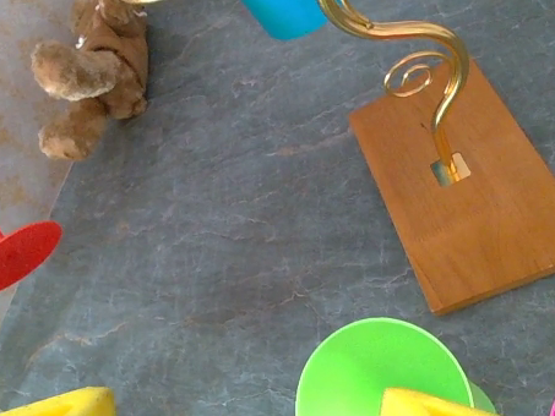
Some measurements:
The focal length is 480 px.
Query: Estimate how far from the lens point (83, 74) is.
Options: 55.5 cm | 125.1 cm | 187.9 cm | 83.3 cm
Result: 55.5 cm
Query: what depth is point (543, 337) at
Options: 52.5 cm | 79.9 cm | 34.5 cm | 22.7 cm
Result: 34.5 cm
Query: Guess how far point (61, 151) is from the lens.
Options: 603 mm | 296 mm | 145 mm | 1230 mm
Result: 603 mm
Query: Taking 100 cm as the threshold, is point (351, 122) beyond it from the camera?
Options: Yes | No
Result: No
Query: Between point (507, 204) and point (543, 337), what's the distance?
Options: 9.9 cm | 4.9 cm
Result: 9.9 cm
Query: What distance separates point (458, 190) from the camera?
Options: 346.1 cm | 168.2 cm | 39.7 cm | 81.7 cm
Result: 39.7 cm
